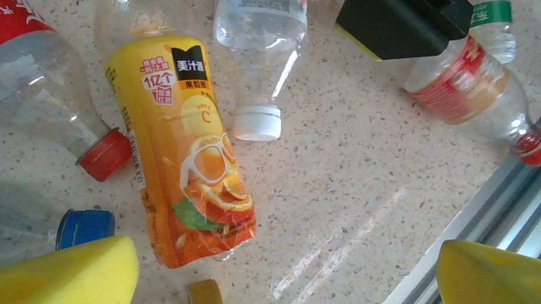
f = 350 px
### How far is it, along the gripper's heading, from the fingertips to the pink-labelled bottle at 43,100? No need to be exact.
4 inches.

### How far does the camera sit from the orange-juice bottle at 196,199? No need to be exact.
7 inches.

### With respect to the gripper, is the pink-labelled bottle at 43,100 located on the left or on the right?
Left.

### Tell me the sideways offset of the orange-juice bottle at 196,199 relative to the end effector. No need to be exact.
Left by 2 inches.

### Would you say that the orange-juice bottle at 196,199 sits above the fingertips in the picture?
Yes.

